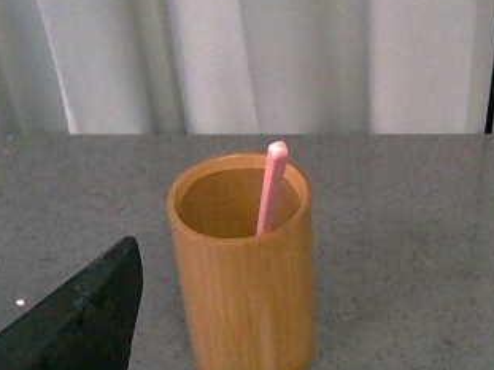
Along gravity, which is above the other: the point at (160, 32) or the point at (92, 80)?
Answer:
point at (160, 32)
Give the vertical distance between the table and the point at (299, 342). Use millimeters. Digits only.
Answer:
35
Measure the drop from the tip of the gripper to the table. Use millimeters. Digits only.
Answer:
280
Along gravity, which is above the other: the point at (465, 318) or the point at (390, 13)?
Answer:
point at (390, 13)
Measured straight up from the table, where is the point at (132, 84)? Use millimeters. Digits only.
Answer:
54
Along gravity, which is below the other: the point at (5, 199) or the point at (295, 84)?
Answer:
point at (5, 199)
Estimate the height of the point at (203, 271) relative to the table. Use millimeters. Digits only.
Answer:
106
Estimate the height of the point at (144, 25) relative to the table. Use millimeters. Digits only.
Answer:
110
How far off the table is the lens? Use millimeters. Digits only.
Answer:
350
